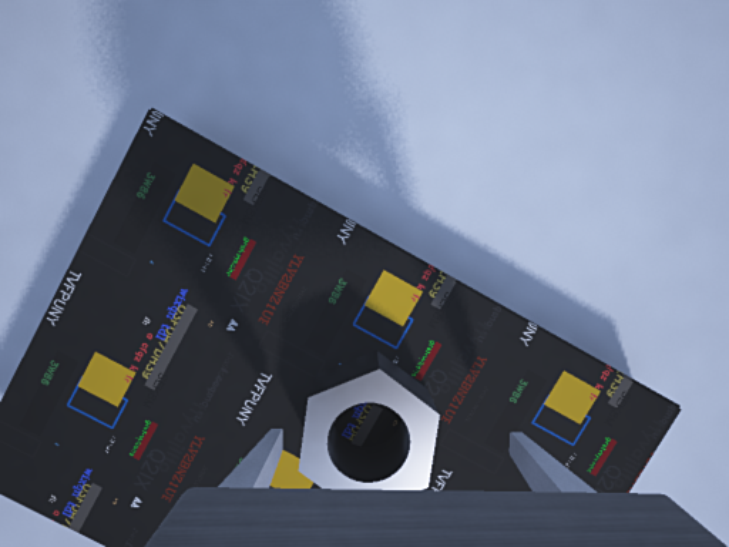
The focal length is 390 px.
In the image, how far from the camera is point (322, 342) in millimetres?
132

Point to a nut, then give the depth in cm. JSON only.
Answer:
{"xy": [378, 460], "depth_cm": 12.5}

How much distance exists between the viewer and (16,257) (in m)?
0.152

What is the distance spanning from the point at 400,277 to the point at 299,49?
95 millimetres

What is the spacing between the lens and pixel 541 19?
0.148m

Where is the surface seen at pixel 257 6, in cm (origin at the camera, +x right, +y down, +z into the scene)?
(-4.0, -10.0, 14.6)

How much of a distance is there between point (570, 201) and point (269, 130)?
12.1 cm

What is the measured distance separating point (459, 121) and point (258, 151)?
7.8 cm

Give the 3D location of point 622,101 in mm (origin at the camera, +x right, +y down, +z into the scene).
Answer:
(100, -67, 151)

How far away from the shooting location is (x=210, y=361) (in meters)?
0.132

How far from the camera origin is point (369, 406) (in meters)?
0.134

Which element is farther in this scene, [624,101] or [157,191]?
[624,101]

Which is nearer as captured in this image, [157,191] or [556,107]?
[157,191]

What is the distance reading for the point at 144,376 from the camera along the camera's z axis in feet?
0.432

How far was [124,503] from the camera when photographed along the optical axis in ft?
0.443

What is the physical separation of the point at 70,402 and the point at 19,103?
0.114 metres

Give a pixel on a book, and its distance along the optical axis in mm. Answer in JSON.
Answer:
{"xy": [244, 338], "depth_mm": 131}

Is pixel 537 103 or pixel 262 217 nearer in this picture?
pixel 262 217

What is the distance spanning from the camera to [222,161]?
12.7cm
